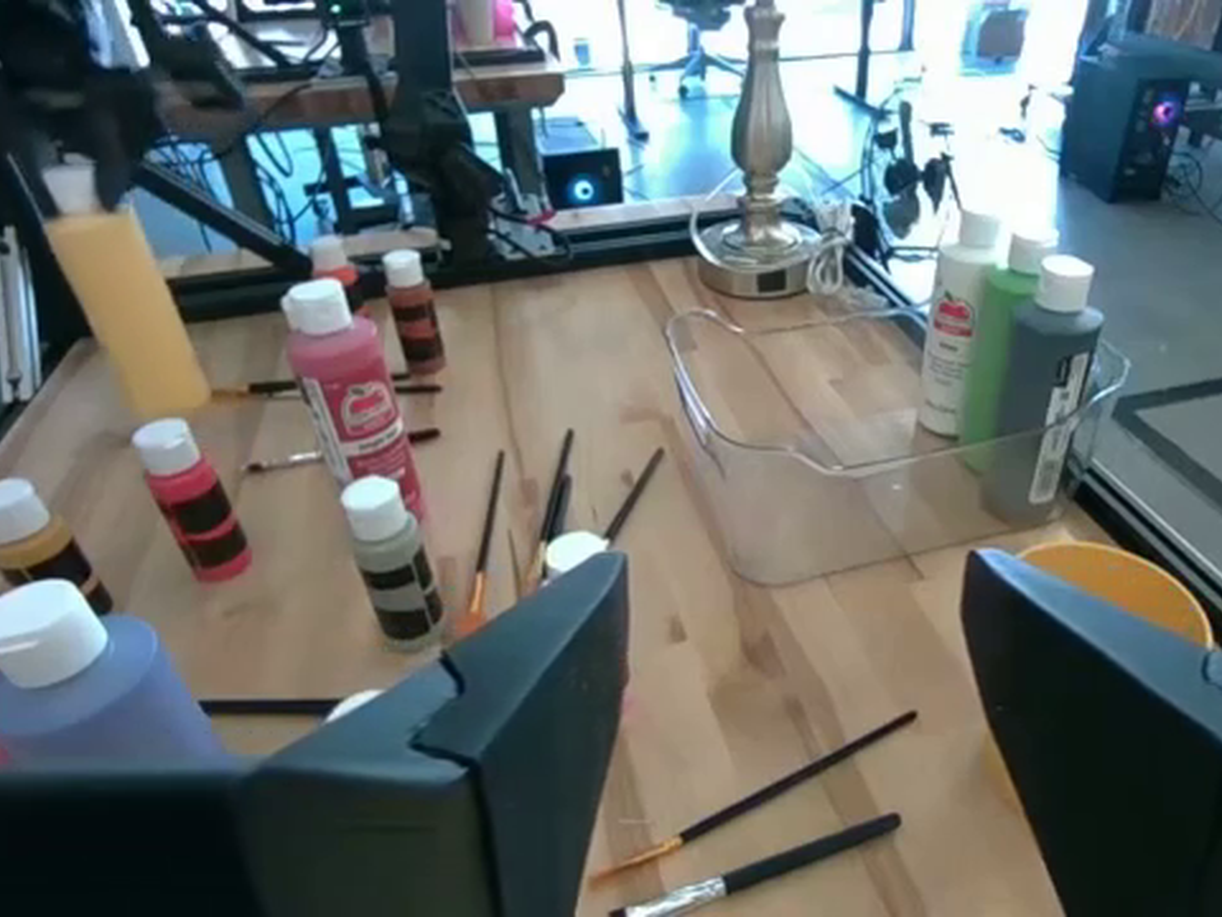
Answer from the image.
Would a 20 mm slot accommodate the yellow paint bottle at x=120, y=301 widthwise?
No

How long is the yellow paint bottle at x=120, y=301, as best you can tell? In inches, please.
About 6.8 in

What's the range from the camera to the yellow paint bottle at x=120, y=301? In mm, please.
About 535 mm

